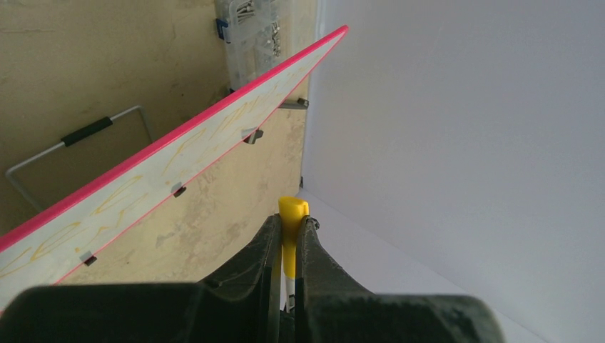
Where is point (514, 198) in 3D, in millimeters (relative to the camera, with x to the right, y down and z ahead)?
(430, 50, 632)

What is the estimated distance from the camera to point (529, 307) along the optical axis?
80.3 centimetres

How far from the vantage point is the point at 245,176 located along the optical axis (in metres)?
0.703

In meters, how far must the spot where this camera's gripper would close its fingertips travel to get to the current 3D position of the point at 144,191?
0.207

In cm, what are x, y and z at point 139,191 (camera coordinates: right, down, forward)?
(-15.1, 1.5, 27.4)

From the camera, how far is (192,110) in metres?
0.465

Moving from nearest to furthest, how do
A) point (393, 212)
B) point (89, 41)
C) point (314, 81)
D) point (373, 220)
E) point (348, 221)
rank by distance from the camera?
point (89, 41), point (314, 81), point (393, 212), point (373, 220), point (348, 221)

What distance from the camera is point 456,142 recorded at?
2.076 ft

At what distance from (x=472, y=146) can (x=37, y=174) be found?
690mm

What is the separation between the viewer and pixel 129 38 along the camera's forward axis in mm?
332

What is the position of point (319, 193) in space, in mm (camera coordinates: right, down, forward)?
(43, 66, 1059)

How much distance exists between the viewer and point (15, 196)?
0.319 metres

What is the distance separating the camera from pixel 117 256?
0.492 meters

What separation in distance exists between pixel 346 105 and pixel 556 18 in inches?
16.29

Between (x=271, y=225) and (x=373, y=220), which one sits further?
(x=373, y=220)

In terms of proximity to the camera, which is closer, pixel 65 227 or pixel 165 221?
pixel 65 227

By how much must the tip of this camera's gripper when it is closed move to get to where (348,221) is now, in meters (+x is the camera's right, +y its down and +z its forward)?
(0.149, 0.136, 0.902)

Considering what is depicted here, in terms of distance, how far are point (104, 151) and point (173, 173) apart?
125 millimetres

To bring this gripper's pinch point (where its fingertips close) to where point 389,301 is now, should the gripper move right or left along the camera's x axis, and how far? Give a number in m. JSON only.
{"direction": "right", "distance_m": 0.017}

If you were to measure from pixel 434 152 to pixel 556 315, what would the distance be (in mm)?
538

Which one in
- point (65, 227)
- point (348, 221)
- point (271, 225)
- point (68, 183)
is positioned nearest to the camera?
point (271, 225)

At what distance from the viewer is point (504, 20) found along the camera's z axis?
1.501 feet

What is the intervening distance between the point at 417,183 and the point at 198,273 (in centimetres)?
59.1

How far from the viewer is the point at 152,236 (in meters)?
0.541

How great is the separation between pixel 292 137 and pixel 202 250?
1.168ft

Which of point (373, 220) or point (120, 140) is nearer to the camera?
point (120, 140)

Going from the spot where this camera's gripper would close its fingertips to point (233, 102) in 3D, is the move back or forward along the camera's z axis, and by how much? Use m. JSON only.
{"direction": "forward", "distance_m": 0.100}
